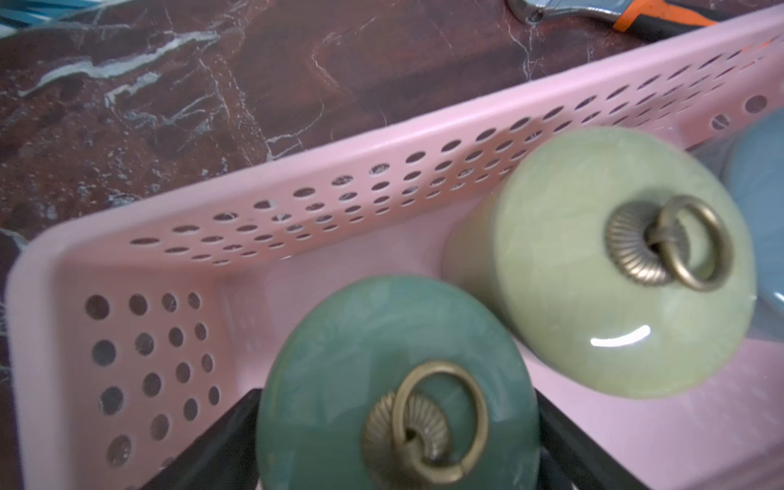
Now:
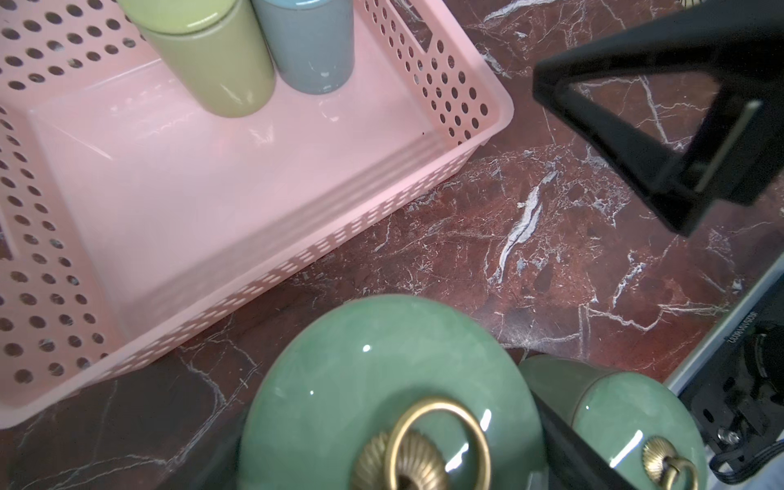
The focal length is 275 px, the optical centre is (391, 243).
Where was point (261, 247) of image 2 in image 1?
out of view
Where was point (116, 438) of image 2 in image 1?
out of view
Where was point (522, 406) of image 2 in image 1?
moved
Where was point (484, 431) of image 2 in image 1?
moved
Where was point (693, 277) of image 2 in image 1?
out of view
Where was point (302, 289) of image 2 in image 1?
out of view
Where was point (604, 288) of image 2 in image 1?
out of view
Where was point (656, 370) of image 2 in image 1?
out of view
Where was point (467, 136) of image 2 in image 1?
out of view
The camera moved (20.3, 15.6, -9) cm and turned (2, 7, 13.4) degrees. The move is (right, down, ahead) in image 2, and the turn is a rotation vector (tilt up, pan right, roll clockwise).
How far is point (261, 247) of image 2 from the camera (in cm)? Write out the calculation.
Match in image 1: out of view, so can't triangulate
Estimated depth ≈ 23.8 cm
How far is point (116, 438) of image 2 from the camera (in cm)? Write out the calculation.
Match in image 1: out of view, so can't triangulate
Estimated depth ≈ 20.1 cm
